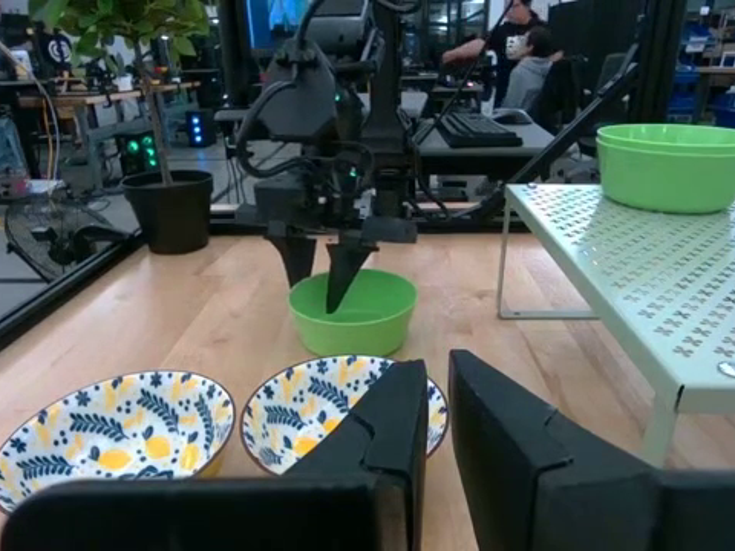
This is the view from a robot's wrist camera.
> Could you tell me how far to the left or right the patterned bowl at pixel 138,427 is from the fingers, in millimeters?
left 171
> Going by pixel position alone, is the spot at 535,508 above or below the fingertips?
below
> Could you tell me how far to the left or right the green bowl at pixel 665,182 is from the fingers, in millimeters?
right 191
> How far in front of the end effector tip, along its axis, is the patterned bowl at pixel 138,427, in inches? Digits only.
6.7
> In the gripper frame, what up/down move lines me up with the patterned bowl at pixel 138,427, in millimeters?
down 144
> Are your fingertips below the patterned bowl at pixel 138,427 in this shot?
no
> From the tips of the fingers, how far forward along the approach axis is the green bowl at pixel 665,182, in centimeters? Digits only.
26.2
